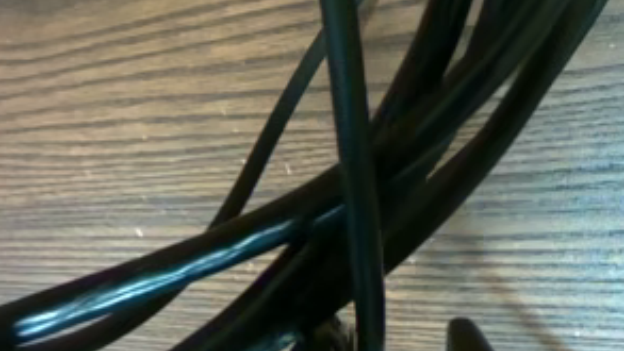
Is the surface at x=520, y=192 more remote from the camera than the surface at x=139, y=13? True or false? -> false
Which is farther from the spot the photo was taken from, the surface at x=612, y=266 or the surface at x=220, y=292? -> surface at x=220, y=292
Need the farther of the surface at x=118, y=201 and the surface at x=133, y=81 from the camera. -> surface at x=118, y=201
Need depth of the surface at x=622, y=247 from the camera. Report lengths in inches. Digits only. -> 5.6
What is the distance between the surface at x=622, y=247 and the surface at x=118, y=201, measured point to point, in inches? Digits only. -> 5.7
